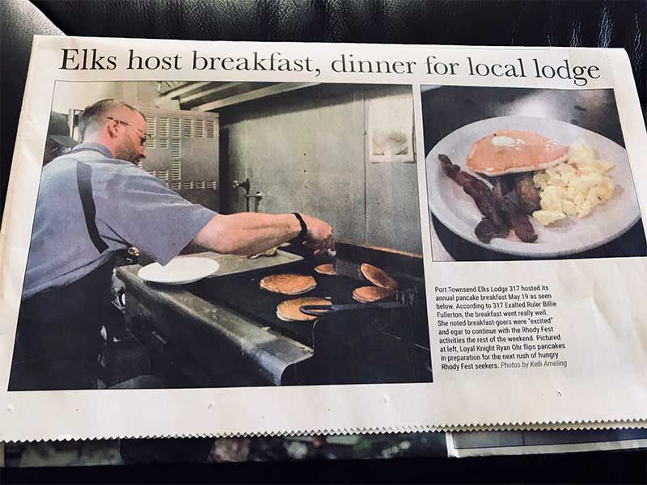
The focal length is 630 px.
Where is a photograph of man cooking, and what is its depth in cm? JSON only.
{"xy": [222, 240], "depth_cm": 29.7}
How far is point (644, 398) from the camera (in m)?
0.279
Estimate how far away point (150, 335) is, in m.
0.282
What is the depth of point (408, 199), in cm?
30.5
